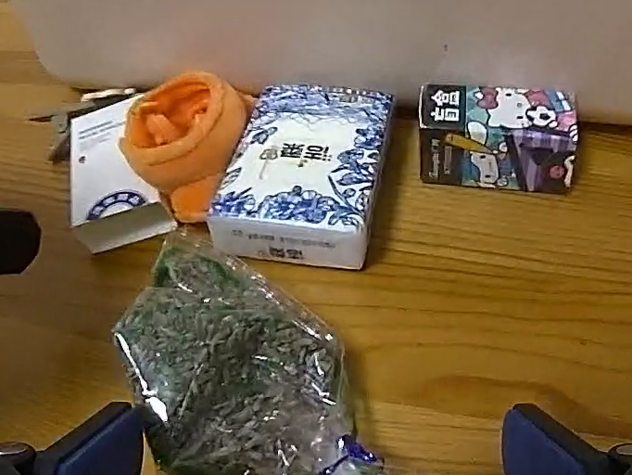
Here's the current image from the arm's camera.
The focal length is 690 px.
longest side of the cartoon box at (x=487, y=136) ... 50 mm.
the cartoon box at (x=487, y=136) camera depth ... 211 mm.
distance from camera to the white box at (x=112, y=208) ... 214 mm.
3D dist the white box at (x=112, y=208) to the orange sock at (x=184, y=128) ... 41 mm.
